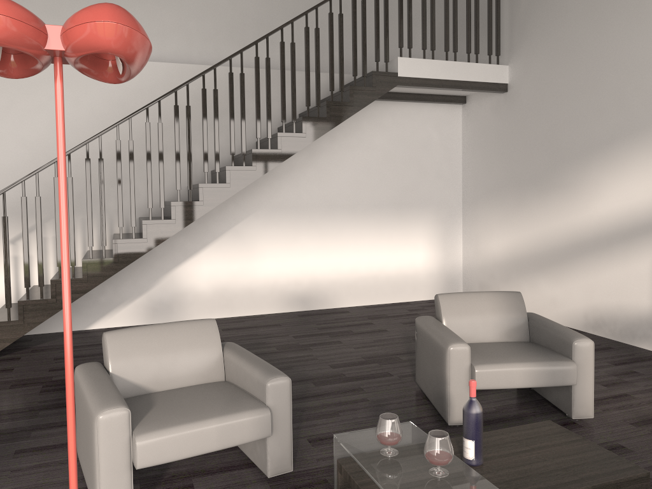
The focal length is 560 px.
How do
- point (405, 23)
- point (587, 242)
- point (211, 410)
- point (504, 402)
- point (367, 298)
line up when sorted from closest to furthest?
point (211, 410), point (504, 402), point (587, 242), point (367, 298), point (405, 23)

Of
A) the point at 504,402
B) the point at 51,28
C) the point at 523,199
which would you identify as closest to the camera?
the point at 51,28

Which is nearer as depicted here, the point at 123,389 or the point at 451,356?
the point at 123,389

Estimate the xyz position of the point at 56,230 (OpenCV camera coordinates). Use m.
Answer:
(-2.50, 0.08, 5.24)

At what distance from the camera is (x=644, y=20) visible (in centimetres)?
509

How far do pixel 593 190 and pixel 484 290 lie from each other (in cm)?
223

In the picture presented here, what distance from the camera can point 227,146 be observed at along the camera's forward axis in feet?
22.1

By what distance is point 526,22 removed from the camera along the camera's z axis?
654 centimetres

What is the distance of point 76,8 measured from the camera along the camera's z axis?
703cm

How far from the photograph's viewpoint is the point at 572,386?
11.5 feet

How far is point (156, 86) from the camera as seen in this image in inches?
253

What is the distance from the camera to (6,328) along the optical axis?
5.13m

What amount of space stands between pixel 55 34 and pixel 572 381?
3383 mm

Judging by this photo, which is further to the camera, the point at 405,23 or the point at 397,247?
the point at 405,23

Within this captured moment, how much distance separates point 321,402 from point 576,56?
4398 millimetres

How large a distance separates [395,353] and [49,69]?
4677 mm

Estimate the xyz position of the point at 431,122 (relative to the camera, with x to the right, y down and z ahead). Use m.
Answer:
(1.43, -1.36, 7.67)

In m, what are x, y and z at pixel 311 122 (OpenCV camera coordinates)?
(-0.16, -1.07, 6.04)

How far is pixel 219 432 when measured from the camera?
8.58 ft

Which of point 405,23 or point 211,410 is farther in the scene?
point 405,23

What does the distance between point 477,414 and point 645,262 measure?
3.54 m

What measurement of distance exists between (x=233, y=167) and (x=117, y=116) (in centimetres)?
161

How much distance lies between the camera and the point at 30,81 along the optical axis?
600cm
